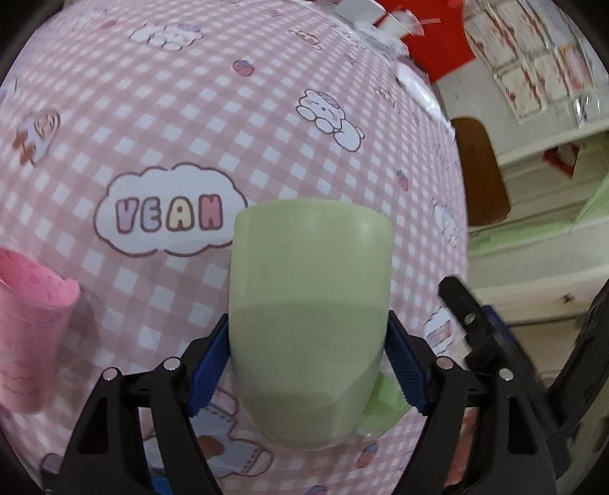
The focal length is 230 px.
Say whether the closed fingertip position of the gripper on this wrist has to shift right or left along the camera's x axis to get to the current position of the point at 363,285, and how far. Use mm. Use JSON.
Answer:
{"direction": "right", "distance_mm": 21}

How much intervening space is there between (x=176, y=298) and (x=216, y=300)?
0.079 feet

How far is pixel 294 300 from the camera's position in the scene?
80 mm

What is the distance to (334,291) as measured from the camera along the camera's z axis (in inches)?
3.17

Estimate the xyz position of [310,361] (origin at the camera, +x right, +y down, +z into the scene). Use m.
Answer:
(0.001, 0.039, 0.080)

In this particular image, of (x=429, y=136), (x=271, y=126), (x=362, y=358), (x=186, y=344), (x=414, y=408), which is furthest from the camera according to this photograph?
(x=429, y=136)

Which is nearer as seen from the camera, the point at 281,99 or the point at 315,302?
the point at 315,302

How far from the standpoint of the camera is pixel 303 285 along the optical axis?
0.261ft

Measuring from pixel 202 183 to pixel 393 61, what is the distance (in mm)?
501

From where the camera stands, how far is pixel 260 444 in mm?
118

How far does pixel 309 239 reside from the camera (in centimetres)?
7.9

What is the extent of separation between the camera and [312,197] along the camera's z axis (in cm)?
17.5

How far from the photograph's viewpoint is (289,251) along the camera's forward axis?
0.262 ft

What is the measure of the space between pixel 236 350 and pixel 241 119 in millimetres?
159

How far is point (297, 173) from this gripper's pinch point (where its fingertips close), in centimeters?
10.6

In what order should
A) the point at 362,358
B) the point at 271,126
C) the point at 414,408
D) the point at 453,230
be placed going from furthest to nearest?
the point at 453,230 → the point at 414,408 → the point at 271,126 → the point at 362,358

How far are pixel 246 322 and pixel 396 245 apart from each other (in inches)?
6.99

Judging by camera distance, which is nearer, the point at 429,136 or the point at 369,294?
the point at 369,294

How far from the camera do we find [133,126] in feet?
0.35

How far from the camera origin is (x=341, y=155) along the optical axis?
0.20m

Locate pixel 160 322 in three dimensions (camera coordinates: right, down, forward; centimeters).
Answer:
(-8.0, 3.7, 10.7)

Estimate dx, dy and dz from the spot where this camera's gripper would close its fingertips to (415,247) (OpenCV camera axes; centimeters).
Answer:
(12.0, -4.3, 10.8)

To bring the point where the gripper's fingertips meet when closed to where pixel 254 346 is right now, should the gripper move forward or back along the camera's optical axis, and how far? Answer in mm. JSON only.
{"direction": "back", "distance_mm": 46}

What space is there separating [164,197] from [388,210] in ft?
0.64

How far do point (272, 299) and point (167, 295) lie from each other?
0.07m

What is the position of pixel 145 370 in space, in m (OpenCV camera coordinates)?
(-0.089, 0.064, 0.096)

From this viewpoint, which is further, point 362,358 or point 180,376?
point 362,358
